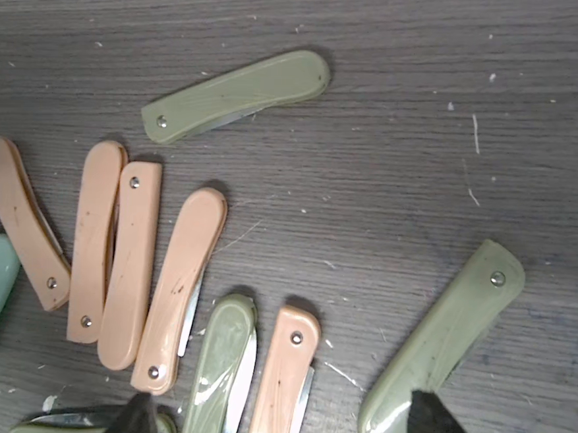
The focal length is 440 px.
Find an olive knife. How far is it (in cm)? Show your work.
Position in the image: (218, 399)
Edges: (188, 399), (243, 413)
Size in pixels = sqrt((243 - 188)^2 + (413 - 399)^2) = 57 px
Physical size: about 2.8 cm
Depth = focal length * physical size / size in pixels = 440 * 2.8 / 57 = 21.6 cm
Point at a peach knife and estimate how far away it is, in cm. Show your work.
Position in the image: (275, 420)
Edges: (252, 420), (299, 430)
Size in pixels = sqrt((299 - 252)^2 + (430 - 420)^2) = 48 px
Physical size: about 2.2 cm
Depth = focal length * physical size / size in pixels = 440 * 2.2 / 48 = 20.2 cm
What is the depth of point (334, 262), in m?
0.211
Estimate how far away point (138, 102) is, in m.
0.248
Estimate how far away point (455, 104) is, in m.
0.202
